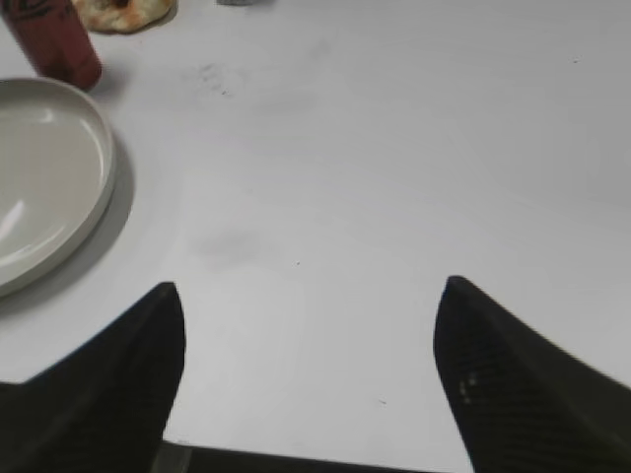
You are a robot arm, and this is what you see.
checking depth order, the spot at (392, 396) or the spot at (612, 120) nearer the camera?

the spot at (392, 396)

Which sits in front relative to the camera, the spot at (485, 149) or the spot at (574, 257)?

the spot at (574, 257)

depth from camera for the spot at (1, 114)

approximately 42.7 centimeters

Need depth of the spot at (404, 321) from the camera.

approximately 33.2 centimeters

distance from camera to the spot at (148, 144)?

approximately 42.2 centimeters

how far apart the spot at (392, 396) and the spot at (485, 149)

approximately 21.7 centimeters

